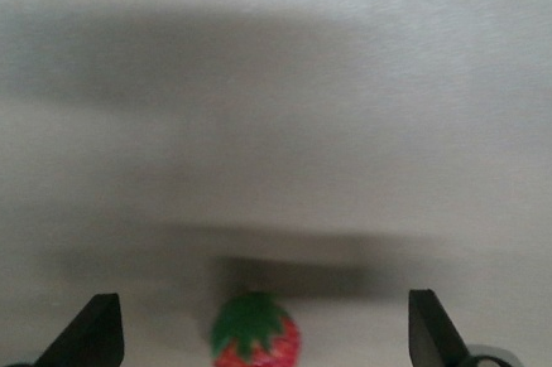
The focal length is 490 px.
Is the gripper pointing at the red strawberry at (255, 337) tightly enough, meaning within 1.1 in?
Yep.
